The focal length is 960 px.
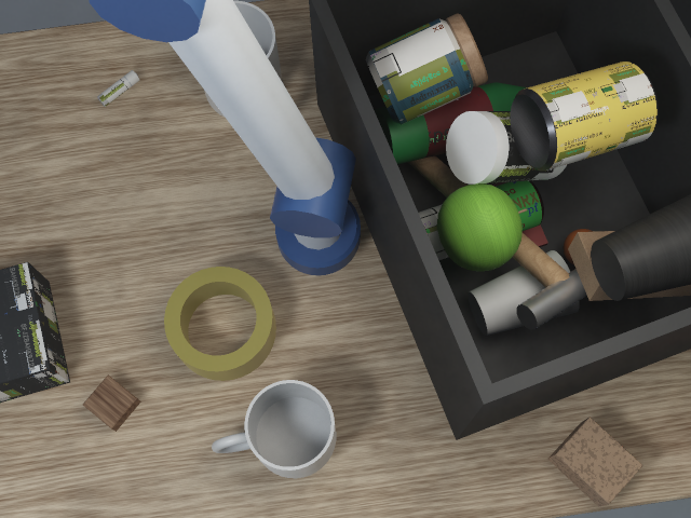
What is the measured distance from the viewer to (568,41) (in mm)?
1078

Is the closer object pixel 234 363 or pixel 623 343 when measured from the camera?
pixel 623 343

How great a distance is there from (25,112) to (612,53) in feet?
2.11

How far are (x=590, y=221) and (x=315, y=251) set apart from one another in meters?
0.30

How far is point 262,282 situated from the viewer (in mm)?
1015

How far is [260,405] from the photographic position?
36.53 inches

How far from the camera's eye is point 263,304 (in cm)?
95.8

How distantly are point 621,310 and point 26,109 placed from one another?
0.69 meters

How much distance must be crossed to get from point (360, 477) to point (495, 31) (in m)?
0.50

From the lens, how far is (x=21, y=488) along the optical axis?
3.124 ft

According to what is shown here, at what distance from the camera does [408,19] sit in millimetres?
954

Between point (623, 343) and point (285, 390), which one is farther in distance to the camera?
point (285, 390)

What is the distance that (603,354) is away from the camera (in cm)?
76.4

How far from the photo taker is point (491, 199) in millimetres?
878

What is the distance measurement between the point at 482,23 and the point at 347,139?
0.20m

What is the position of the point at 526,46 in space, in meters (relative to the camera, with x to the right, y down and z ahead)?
(0.206, -0.242, 1.095)

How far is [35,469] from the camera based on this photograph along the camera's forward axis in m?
0.96

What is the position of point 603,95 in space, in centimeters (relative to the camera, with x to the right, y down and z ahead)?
(22.0, -14.0, 82.0)

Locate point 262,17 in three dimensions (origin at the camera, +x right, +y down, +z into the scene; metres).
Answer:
(-0.086, -0.252, 1.005)

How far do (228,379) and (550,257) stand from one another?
344 mm
